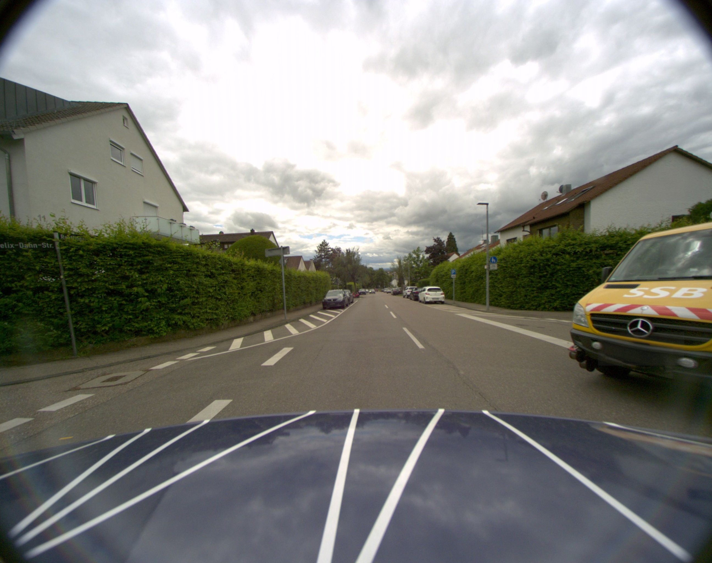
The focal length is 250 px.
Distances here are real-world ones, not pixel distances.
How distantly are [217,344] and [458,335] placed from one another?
7.56 meters

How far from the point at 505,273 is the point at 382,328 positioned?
9654 millimetres

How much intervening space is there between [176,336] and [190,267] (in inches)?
85.3

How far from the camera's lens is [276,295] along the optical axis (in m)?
14.5

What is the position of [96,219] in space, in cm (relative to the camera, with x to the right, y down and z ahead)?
(-1320, -327, 1264)

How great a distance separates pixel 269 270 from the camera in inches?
530

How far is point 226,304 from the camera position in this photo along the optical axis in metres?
9.82

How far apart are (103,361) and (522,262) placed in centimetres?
1711

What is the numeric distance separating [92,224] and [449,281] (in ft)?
85.1

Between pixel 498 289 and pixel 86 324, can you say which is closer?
pixel 86 324

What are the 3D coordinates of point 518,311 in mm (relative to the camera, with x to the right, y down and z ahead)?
(9066, 1550, 14048)

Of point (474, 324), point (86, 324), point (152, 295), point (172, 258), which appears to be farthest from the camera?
point (474, 324)

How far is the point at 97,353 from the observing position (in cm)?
611

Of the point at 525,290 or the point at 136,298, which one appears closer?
the point at 136,298

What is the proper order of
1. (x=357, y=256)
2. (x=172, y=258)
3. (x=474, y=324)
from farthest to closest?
(x=357, y=256) > (x=474, y=324) > (x=172, y=258)

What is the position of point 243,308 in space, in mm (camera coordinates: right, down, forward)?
(-4920, 1024, 10765)

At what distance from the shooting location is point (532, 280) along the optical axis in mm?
12856

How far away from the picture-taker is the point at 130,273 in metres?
6.48

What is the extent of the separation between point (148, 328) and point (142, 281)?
52.6 inches

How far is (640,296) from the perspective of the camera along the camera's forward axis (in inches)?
140

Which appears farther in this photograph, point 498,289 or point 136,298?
point 498,289

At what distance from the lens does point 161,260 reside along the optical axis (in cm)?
706

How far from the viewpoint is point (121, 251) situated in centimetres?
628
